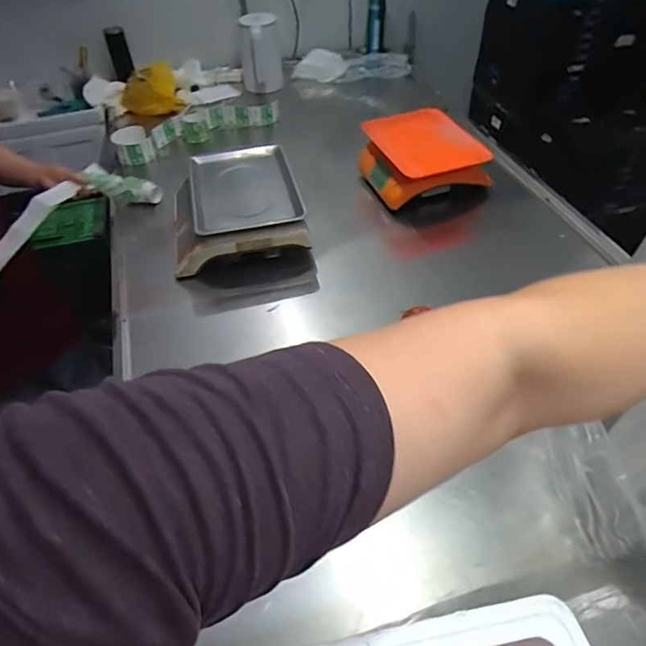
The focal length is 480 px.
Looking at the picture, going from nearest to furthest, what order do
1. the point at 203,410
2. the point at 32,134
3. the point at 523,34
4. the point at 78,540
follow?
the point at 78,540 → the point at 203,410 → the point at 32,134 → the point at 523,34

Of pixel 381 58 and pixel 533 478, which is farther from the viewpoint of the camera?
pixel 381 58

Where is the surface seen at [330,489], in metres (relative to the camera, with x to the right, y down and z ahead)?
(0.003, 0.070, 0.204)

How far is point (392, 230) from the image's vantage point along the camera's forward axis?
4.288ft

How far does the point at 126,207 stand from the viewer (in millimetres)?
1213

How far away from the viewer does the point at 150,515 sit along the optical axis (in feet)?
0.547

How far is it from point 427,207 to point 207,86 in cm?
86.9

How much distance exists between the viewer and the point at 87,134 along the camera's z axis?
4.433ft

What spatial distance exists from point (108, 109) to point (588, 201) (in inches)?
67.54

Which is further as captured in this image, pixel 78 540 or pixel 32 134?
pixel 32 134

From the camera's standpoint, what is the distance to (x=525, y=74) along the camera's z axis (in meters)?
1.822

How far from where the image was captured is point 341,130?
174.1cm

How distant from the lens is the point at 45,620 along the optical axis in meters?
0.142

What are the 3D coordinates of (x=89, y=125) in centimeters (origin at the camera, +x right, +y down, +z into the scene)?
(-66.7, -56.5, 136.1)

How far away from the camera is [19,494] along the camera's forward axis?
0.155 meters

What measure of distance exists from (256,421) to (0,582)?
0.098 meters

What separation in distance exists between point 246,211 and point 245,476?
911mm

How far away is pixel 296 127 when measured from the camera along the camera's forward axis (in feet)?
5.602

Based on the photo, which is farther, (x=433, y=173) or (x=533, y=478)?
(x=433, y=173)

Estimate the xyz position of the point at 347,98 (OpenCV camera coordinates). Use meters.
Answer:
(0.083, -0.778, 1.669)

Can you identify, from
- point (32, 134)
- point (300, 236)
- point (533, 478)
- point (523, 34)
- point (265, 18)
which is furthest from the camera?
point (523, 34)

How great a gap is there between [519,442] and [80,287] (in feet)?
4.250

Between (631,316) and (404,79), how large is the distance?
1503mm
